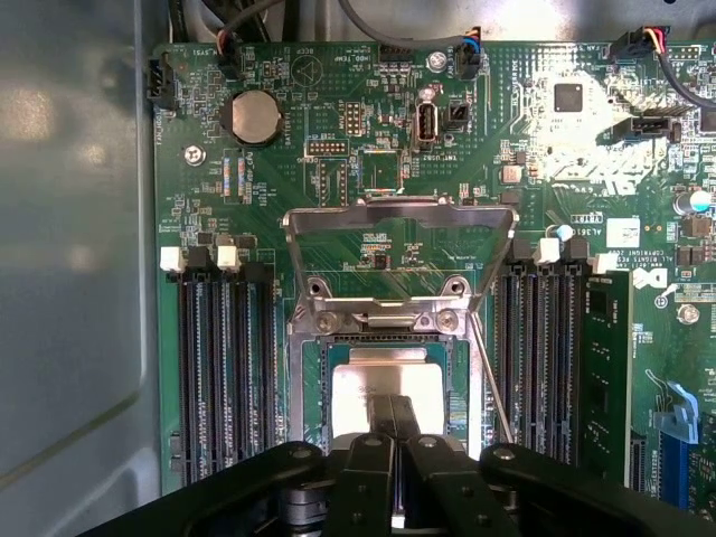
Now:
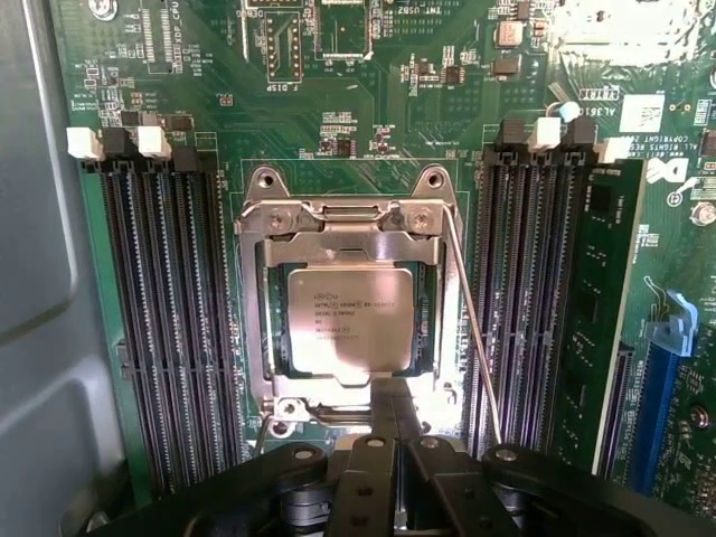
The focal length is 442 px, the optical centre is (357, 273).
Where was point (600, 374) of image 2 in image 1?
[617, 460]
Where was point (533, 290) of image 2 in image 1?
[548, 383]
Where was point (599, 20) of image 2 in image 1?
[579, 164]
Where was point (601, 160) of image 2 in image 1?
[595, 271]
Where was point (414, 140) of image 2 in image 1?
[438, 255]
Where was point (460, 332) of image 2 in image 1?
[485, 423]
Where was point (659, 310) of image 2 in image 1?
[664, 401]
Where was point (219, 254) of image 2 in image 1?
[271, 352]
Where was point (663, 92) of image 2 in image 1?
[638, 216]
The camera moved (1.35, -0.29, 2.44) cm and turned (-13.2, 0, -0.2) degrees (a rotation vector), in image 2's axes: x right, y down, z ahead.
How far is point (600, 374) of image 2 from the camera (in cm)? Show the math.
In image 1: (617, 460)
Lens distortion: small
With the camera's turn undone = (617, 460) rotated by (13.2, 0, 0.2) degrees = (599, 350)
Shift in y = 350 - 374 = -24 px
Pixels from centre = 350 - 273 = 77 px
Depth = (focal length * move down - pixels from centre * move ahead) / shift = (442 * (-0.29) - 77 * 2.44) / (-24) = (-128.18 - 187.88) / (-24) = -316.06 / (-24) = 13.2 cm
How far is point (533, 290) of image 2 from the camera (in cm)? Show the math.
In image 1: (548, 383)
Lens distortion: small
With the camera's turn undone = (548, 383) rotated by (13.2, 0, 0.2) degrees = (542, 280)
Shift in y = 280 - 290 = -10 px
Pixels from centre = 280 - 273 = 7 px
Depth = (focal length * move down - pixels from centre * move ahead) / shift = (442 * (-0.29) - 7 * 2.44) / (-10) = (-128.18 - 17.08) / (-10) = -145.26 / (-10) = 14.5 cm
